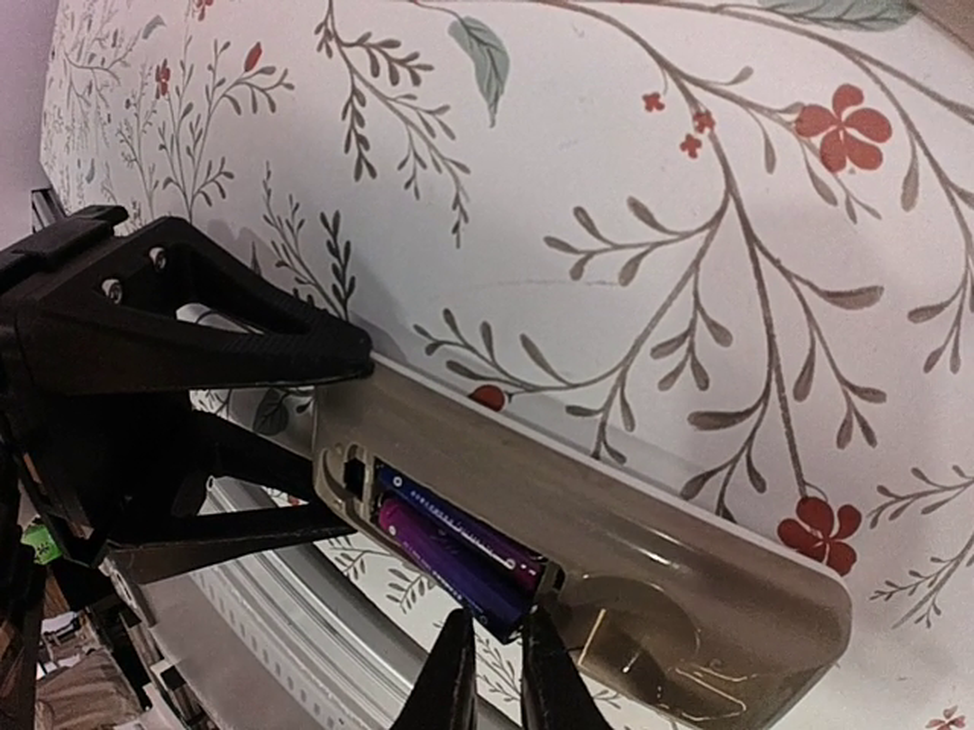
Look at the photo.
how far is the floral cloth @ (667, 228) off the gripper line vertically in the hand cam
I need it in inches. -> Up by 2.8 inches
Should the end effector go left or right so it's aligned with the floral cloth? -> Right
How deep is the floral cloth relative to the fingertips, in the gripper's pointing direction? I need it in inches. -> About 1.0 inches
